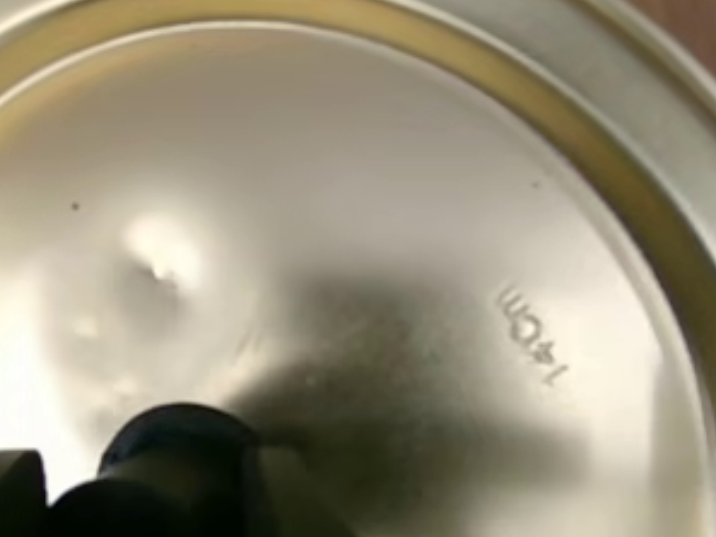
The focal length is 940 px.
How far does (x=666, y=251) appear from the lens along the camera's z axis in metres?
0.122

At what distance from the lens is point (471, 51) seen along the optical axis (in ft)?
0.399

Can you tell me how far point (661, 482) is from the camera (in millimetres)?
129

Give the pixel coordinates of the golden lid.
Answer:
(425, 278)

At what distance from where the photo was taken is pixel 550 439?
0.131m

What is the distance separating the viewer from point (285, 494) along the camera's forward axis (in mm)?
103

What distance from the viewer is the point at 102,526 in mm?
112

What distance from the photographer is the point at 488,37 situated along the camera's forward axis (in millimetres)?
121

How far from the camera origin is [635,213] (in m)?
0.122
